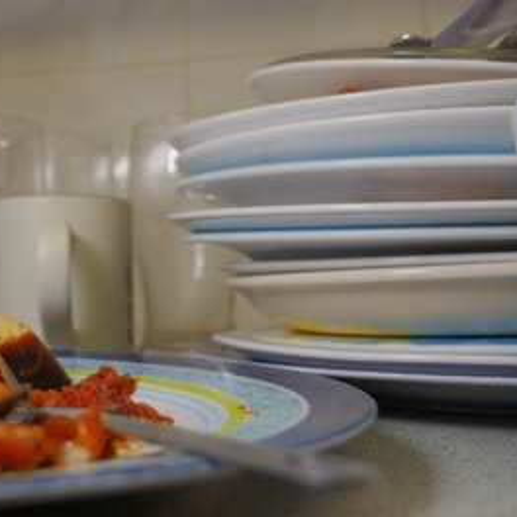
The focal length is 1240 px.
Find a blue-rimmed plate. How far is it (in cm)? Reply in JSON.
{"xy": [357, 216], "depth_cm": 57.9}
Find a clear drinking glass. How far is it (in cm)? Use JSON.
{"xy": [165, 253], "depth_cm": 82.6}
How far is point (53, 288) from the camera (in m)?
0.69
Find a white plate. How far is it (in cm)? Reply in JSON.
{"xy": [351, 106], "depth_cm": 58.2}
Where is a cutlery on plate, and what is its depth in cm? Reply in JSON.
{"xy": [214, 447], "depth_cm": 41.0}
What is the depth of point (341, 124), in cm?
57.9
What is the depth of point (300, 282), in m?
0.59
